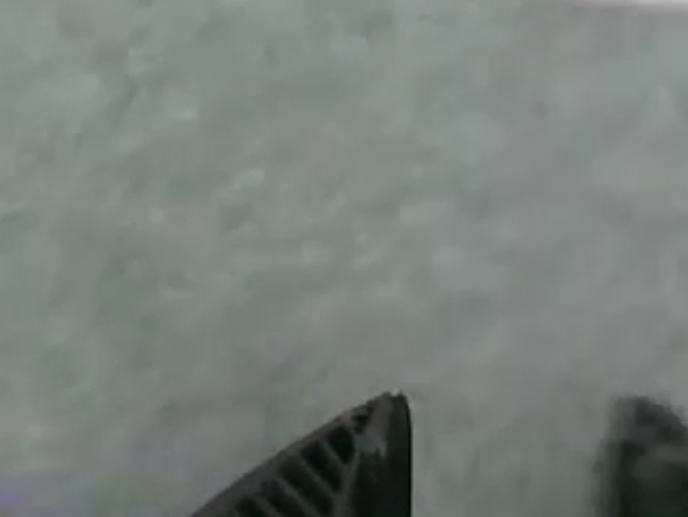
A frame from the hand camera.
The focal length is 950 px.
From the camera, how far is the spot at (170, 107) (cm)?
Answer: Around 37.1 centimeters.
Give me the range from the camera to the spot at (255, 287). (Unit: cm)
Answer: Its depth is about 32.7 centimeters.
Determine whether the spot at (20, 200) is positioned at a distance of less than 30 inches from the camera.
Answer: Yep
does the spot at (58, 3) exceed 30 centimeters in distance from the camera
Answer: Yep
